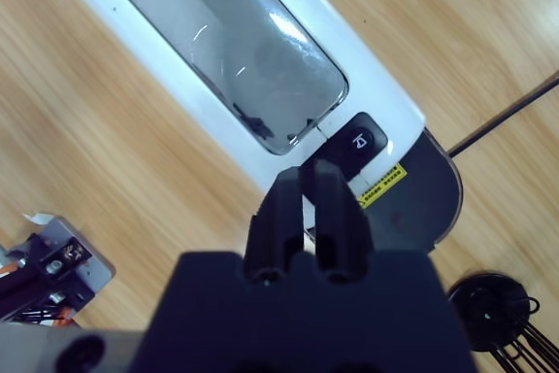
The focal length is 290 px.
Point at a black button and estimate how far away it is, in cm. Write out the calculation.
Position in the image: (360, 140)
Edge pixels: (326, 143), (355, 175)
Span in pixels = √((355 − 326)² + (175 − 143)²) = 43 px
Real span ≈ 2.0 cm
Depth = focal length × real span / span in pixels = 290 × 2.0 / 43 = 13.5 cm
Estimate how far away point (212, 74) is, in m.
0.136
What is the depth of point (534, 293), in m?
0.371
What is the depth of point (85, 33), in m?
0.343
